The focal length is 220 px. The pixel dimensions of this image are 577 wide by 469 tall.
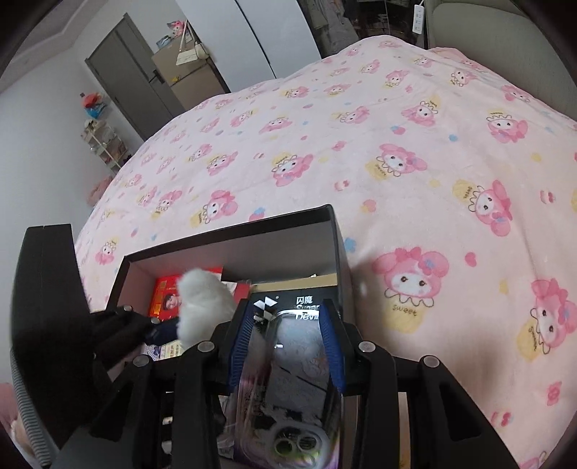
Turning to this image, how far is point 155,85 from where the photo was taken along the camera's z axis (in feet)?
5.24

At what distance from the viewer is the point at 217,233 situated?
212 mm

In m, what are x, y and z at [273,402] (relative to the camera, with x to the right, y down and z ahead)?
(-0.010, 0.129, 0.151)

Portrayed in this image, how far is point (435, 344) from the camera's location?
0.511 ft

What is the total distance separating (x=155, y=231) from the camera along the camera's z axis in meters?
0.43

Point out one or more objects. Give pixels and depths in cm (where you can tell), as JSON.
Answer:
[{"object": "toy", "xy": [202, 307], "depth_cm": 13.9}, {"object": "red packet", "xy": [167, 295], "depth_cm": 27.5}, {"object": "clear shiny plastic pack", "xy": [296, 360]}, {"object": "small shelf", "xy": [105, 144]}, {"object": "black-rimmed box", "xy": [230, 237], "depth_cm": 21.4}, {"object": "black carton", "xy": [307, 299], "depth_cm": 19.9}]

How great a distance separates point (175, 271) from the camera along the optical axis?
10.97 inches

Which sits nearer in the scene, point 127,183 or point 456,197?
point 456,197

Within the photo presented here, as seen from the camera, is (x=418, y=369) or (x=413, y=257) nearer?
(x=418, y=369)

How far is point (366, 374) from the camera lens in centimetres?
6.6

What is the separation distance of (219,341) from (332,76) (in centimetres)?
84.2

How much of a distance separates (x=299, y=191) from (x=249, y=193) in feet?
0.31

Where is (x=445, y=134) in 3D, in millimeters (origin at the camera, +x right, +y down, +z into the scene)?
(267, -187, 265)

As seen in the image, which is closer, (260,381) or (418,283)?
(260,381)

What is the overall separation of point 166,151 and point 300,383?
0.90 m

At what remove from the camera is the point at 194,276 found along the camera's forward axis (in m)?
0.15

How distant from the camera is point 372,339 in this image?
18.6 centimetres

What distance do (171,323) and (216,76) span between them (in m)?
1.91
